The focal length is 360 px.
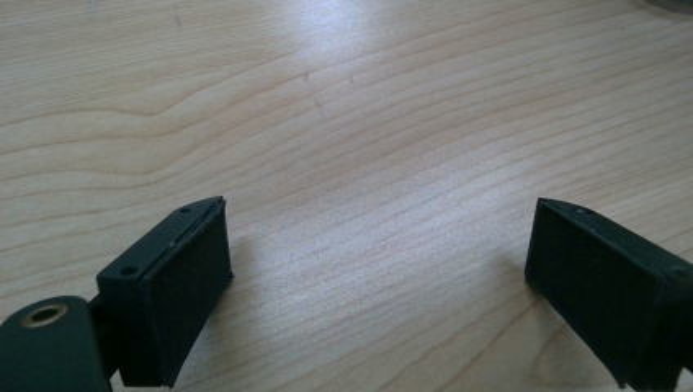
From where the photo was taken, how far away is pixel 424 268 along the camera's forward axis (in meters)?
0.10

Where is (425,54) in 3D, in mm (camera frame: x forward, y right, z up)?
(141, 32, 57)

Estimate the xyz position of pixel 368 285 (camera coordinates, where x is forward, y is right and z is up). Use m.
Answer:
(0.100, 0.006, -0.025)

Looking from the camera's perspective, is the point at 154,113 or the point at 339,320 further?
the point at 154,113

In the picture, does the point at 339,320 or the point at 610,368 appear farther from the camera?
the point at 339,320

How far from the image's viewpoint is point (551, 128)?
0.410 feet

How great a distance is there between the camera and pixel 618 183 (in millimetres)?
115

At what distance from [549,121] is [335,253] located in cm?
9.0

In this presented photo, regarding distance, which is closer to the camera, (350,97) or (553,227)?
(553,227)

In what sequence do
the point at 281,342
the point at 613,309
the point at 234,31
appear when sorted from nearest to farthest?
the point at 613,309, the point at 281,342, the point at 234,31

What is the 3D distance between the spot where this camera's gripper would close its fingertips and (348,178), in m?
0.02

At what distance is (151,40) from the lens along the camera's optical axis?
0.475ft

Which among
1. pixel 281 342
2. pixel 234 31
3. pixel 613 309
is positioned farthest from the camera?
pixel 234 31

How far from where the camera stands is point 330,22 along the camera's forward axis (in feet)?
0.49

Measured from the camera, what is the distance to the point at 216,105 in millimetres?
129

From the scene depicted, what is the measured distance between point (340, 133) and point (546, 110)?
0.08m

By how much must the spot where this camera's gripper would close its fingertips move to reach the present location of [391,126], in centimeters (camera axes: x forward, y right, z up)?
(1.1, 0.6, 3.2)

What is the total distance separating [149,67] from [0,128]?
5.3 centimetres

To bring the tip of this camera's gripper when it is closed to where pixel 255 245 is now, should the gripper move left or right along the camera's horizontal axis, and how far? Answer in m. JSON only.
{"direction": "left", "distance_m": 0.036}

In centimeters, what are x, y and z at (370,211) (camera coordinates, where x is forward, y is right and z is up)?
(11.0, 0.7, -0.5)

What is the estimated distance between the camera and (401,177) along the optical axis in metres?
0.12

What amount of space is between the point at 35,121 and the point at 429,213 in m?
0.14

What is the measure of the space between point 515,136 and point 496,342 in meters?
0.07

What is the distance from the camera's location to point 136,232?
0.11 metres

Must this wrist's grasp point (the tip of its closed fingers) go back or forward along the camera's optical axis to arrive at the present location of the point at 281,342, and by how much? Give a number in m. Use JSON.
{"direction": "back", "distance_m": 0.021}

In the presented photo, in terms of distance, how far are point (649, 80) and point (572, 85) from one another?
0.03 m

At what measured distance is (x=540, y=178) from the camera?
11.5 cm
